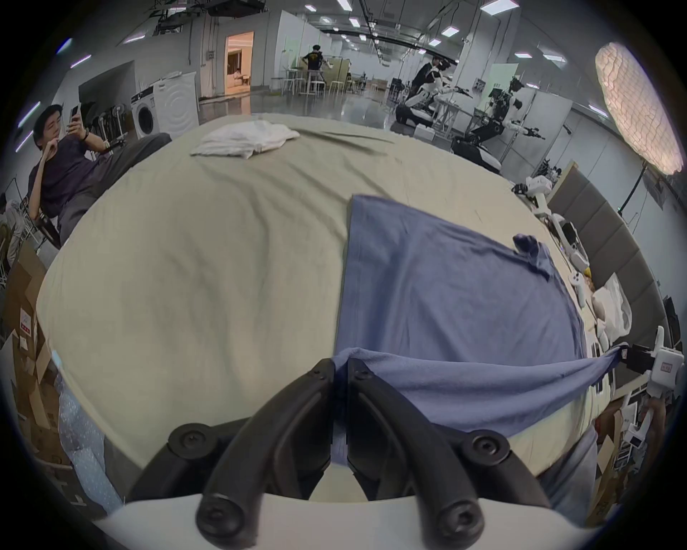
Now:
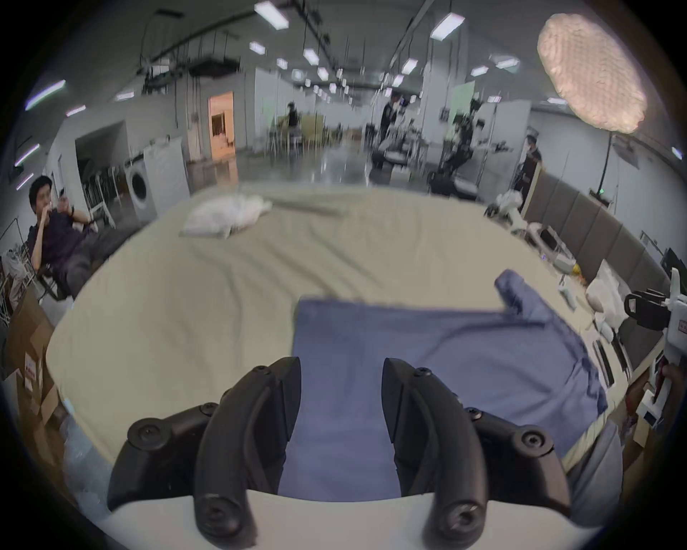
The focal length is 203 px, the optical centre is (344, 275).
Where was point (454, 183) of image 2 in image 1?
[479, 153]
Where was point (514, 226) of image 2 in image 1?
[540, 209]
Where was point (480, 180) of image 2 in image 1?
[504, 158]
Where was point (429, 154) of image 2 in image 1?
[457, 120]
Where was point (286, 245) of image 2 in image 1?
[318, 172]
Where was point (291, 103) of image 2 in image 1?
[316, 46]
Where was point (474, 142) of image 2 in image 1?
[508, 120]
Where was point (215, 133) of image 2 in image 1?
[229, 71]
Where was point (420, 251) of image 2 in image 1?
[457, 206]
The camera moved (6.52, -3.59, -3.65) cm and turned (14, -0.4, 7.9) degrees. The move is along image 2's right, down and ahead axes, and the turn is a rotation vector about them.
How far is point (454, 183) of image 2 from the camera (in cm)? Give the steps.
In image 1: (479, 153)
Lens distortion: too large to triangulate
Depth ≈ 215.6 cm
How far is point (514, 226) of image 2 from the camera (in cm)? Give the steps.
In image 1: (540, 209)
Lens distortion: too large to triangulate
Depth ≈ 70.0 cm
